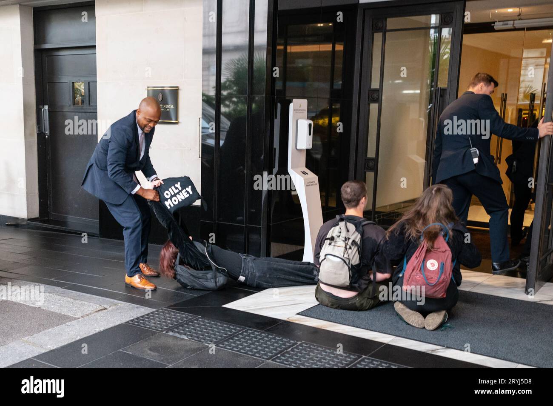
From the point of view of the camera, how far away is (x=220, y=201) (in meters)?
5.84

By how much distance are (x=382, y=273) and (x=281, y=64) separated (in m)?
2.52

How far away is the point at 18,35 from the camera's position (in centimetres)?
790

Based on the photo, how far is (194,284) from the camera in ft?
15.9

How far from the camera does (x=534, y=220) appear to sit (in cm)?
481

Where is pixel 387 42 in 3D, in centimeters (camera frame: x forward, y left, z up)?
(642, -130, 188)

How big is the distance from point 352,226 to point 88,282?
103 inches

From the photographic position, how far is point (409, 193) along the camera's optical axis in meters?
6.69

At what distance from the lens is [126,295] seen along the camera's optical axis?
4.76 meters

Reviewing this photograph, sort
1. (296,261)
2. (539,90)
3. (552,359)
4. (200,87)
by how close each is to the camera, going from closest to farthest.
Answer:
1. (552,359)
2. (296,261)
3. (200,87)
4. (539,90)

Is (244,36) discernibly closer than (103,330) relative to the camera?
No

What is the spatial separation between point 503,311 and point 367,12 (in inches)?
150

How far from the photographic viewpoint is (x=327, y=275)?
4117mm

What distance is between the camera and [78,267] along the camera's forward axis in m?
5.73

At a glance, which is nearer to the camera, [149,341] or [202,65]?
[149,341]

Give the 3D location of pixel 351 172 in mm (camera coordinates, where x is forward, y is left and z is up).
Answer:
(6727, -924, 369)

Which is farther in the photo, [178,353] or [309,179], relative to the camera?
[309,179]

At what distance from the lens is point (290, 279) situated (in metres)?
5.05

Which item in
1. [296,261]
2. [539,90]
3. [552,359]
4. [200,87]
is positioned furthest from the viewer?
[539,90]

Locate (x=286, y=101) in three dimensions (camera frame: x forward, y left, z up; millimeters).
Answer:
(5668, -99, 1057)

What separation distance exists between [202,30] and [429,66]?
2.64 meters

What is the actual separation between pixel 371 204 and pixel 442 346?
329 centimetres
